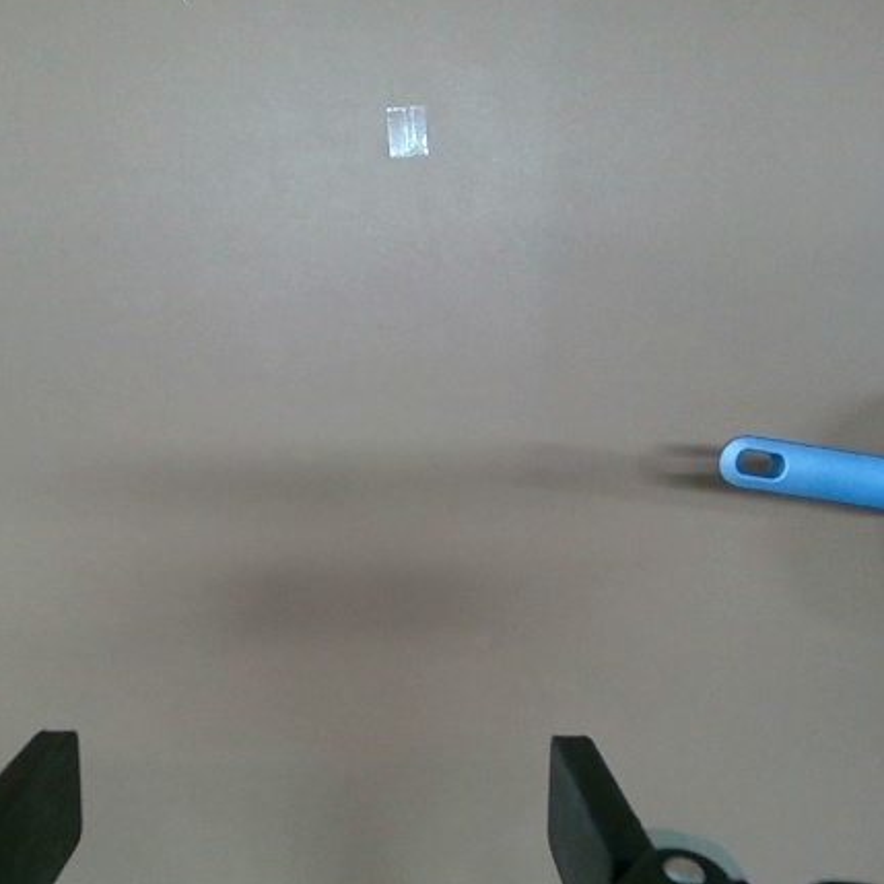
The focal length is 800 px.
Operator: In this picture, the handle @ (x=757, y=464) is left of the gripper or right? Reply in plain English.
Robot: Right, judging by the image.
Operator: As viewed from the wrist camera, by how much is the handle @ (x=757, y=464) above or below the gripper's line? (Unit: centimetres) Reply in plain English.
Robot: Nudge it 2.7 cm up.
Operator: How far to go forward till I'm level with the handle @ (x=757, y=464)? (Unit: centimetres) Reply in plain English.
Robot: Roughly 29.5 cm ahead of the tips.
